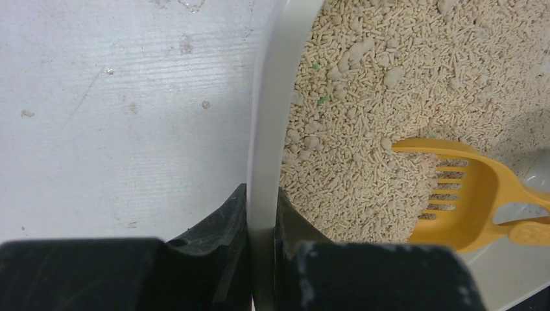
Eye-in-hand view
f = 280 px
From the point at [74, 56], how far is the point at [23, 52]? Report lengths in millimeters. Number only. 34
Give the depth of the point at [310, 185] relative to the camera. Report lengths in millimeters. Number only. 184
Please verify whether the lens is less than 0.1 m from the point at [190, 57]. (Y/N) N
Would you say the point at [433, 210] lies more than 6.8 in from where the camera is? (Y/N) Y
